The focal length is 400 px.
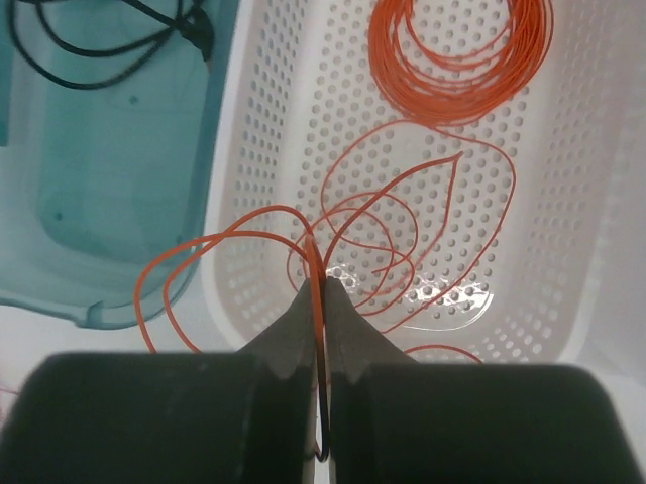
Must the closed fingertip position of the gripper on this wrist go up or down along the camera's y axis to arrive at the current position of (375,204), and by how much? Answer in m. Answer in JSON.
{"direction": "up", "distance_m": 0.053}

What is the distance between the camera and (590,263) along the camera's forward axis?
22.4 centimetres

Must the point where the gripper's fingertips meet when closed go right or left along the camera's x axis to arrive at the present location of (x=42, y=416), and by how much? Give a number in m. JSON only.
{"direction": "left", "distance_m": 0.021}

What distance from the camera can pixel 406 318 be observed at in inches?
12.60

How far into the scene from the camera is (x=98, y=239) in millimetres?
369

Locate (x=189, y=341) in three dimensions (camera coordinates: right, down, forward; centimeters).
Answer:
(-12.3, 8.6, 35.8)

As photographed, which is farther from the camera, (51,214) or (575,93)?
(51,214)

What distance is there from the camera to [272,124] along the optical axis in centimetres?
30.4

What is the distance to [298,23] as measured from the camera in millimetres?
307

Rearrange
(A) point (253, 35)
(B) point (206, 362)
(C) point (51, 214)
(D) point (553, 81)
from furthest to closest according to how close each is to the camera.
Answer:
(C) point (51, 214)
(D) point (553, 81)
(A) point (253, 35)
(B) point (206, 362)

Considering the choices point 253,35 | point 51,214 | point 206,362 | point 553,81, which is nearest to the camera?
point 206,362

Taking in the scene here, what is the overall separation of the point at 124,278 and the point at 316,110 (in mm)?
234

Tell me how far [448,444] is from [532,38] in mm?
349

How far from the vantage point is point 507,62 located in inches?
11.77

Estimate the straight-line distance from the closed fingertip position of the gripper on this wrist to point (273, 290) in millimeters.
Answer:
179

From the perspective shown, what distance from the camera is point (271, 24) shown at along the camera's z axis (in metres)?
0.276

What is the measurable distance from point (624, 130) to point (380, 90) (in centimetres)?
17.1

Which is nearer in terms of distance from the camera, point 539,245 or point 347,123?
point 539,245

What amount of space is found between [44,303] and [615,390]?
1.436ft

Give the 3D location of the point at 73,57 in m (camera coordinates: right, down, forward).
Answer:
(-0.230, -0.174, 0.358)

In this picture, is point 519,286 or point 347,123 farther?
point 347,123

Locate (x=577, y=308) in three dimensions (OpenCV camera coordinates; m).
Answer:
(0.147, 0.035, 0.226)

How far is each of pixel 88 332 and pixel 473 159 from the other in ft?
1.252

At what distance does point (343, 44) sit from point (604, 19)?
0.592 ft

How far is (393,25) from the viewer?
0.311 meters

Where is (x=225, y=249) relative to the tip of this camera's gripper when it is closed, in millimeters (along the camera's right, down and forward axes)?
(-67, -16, 123)

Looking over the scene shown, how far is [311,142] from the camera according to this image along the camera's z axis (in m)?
0.329
